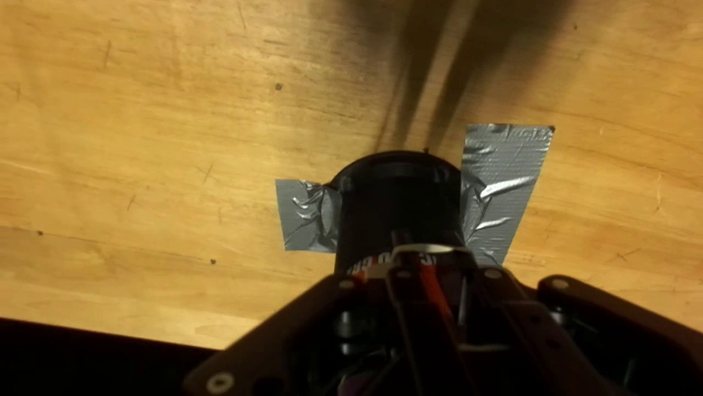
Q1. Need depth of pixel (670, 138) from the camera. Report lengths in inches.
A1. 8.9 in.

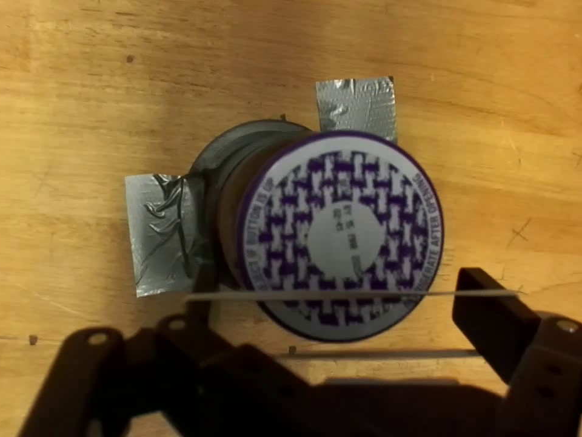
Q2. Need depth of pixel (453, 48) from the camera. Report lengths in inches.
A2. 11.1 in.

